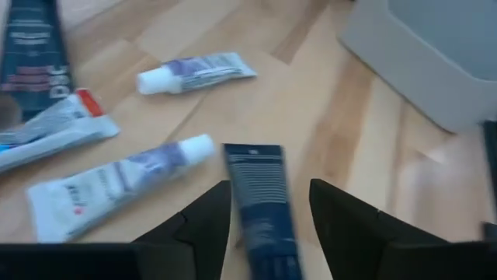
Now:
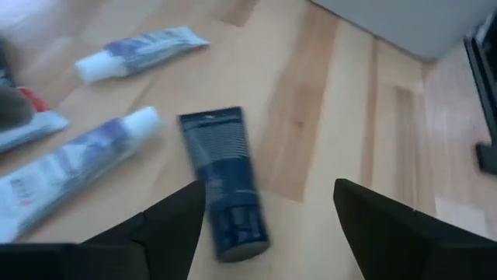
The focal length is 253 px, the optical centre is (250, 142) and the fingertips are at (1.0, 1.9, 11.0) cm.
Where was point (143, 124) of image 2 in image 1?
[198, 152]
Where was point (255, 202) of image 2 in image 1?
[295, 252]
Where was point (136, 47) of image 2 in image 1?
[195, 69]
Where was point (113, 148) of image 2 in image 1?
[168, 171]
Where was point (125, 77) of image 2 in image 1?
[176, 94]
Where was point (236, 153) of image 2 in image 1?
[279, 198]
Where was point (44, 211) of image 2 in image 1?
[94, 222]
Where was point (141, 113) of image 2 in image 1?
[197, 141]
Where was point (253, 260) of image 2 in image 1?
out of view
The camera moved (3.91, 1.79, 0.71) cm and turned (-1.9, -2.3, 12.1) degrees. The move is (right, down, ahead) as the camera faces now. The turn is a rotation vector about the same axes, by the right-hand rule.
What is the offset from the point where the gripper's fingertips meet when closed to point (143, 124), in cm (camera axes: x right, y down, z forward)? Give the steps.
Same point in image 1: (198, 152)
Lens distortion: small
With the camera's turn undone = (198, 152) rotated by (1.9, 2.3, -12.1) degrees = (211, 153)
Disparity in x = 211 − 143 = 68 px
Pixels from centre = 211 − 250 = -39 px
Depth = (focal length × move right − pixels from centre × move ahead) / disparity = (253 × 3.91 − (-39) × 0.71) / 68 = (989.23 − (-27.69)) / 68 = 1016.92 / 68 = 15.0 cm
Right of the camera = (x − centre x) × depth / focal length = (143 − 250) × 15.0 / 253 = -6.3 cm
Down from the camera = (y − centre y) × depth / focal length = (124 − 142) × 15.0 / 253 = -1.1 cm
From the fingertips = (right, down, depth) − fingertips = (-6.3, -1.1, 15.0) − (1.0, 1.9, 11.0) = (-7.3, -3.0, 4.0) cm
Is that point where the fingertips would close? no
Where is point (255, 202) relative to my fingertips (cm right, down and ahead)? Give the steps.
Same point in image 1: (295, 252)
Lens distortion: small
With the camera's turn undone = (295, 252) rotated by (1.9, 2.3, -12.1) degrees = (326, 230)
Disparity in x = 326 − 255 = 71 px
Pixels from centre = 326 − 250 = 76 px
Depth = (focal length × move right − pixels from centre × move ahead) / disparity = (253 × 3.91 − 76 × 0.71) / 71 = (989.23 − 53.96) / 71 = 935.27 / 71 = 13.2 cm
Right of the camera = (x − centre x) × depth / focal length = (255 − 250) × 13.2 / 253 = 0.3 cm
Down from the camera = (y − centre y) × depth / focal length = (202 − 142) × 13.2 / 253 = 3.1 cm
From the fingertips = (right, down, depth) − fingertips = (0.3, 3.1, 13.2) − (1.0, 1.9, 11.0) = (-0.7, 1.2, 2.2) cm
Is that point where the fingertips would close? no
